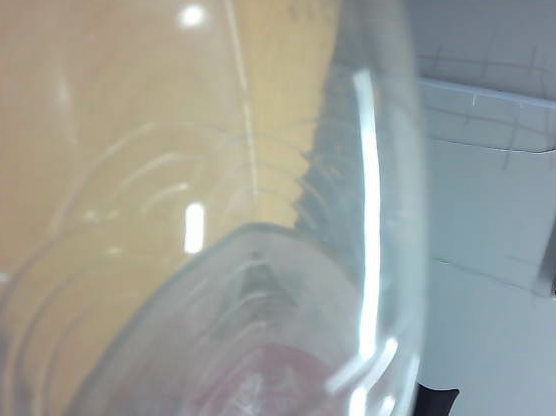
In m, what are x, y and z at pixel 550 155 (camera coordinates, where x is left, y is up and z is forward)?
(-0.922, 0.178, 1.508)

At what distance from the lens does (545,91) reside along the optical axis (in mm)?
1498

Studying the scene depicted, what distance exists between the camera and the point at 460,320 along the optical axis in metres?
1.66

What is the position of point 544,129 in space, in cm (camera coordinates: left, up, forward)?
(-90.1, 26.6, 150.9)

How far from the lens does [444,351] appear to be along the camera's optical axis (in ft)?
5.54

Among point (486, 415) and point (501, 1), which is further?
point (486, 415)

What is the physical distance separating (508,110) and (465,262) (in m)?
0.55

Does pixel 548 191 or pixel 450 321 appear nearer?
pixel 548 191

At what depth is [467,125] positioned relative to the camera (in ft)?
5.21

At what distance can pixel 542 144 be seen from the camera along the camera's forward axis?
4.970 ft

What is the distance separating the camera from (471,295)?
163.5cm

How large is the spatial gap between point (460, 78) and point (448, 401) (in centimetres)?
112.2

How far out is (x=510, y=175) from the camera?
1556 mm

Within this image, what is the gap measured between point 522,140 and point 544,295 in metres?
0.55

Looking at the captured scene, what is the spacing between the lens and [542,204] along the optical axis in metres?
1.53

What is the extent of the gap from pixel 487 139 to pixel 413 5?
1.783 ft

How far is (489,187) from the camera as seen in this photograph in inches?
62.27

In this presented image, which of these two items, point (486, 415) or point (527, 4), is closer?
point (527, 4)

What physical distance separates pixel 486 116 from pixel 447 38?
309 millimetres

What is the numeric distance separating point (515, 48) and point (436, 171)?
1.574 ft

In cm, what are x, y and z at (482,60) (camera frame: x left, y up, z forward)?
(-70.7, 51.1, 155.2)
